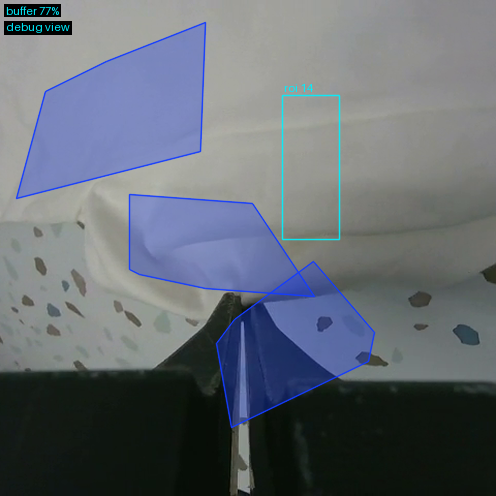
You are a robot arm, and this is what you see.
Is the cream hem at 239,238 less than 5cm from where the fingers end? Yes.
